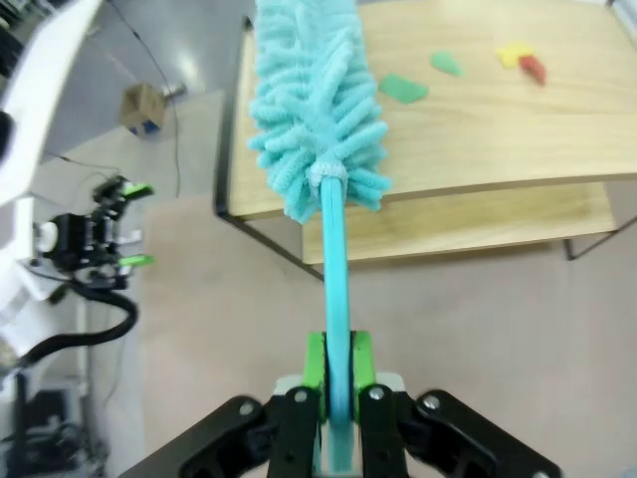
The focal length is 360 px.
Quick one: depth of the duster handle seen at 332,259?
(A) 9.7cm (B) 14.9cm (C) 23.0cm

(B)

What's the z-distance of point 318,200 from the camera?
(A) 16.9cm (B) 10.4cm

(A)

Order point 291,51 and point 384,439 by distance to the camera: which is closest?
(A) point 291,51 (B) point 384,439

(B)

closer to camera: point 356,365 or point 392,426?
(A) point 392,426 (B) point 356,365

(A)

